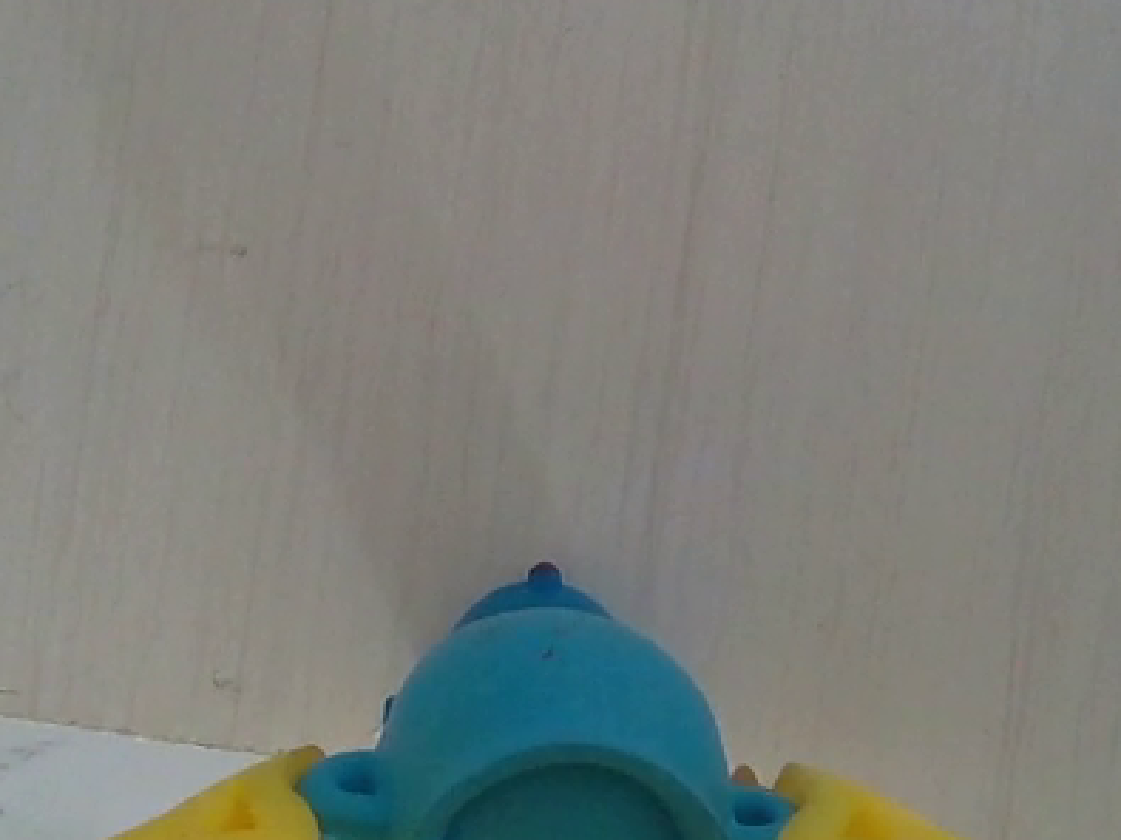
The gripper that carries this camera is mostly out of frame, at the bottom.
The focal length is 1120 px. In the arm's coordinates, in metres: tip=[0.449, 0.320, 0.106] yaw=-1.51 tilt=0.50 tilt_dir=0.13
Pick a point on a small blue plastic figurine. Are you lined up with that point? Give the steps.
Small blue plastic figurine: at (560, 835)
Where the gripper would land: (545, 829)
Gap right in the image ≈ 0.001 m
Gap up in the image ≈ 0.003 m
Image right, in the arm's axes = (cos(yaw), sin(yaw)) = (cos(-1.51), sin(-1.51)) = (0.061, -0.998)
Image up, in the arm's axes = (-sin(yaw), cos(yaw)) = (0.998, 0.061)
Move = gap right · image right + gap up · image up = 0.001 · (0.061, -0.998) + 0.003 · (0.998, 0.061) = (0.003, -0.001) m
Target = tip + move = (0.449, 0.320) + (0.003, -0.001) = (0.452, 0.319) m
Length of the move = √(0.003² + (-0.001)²) = 0.003 m
Lined up (within 0.02 m)? 0.003 < 0.02, so yes
